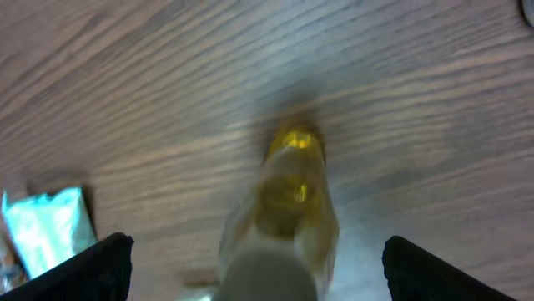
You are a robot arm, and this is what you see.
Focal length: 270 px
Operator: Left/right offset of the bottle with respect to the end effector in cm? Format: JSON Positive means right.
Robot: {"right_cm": 0.4}
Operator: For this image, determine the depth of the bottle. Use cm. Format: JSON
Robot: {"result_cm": 8.2}
